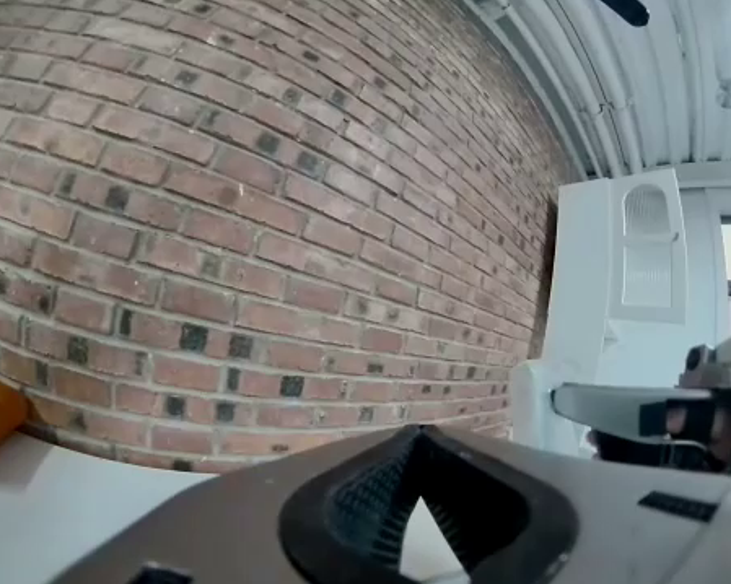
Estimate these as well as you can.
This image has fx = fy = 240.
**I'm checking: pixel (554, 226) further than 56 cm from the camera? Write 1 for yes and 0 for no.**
1

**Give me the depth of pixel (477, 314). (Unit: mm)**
702 mm.

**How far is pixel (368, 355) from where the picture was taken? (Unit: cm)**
51.7 cm.

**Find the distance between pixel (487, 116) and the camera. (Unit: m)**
0.724 m.

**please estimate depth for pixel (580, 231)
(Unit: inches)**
31.9 in.

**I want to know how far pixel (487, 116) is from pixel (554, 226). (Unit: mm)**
694 mm.

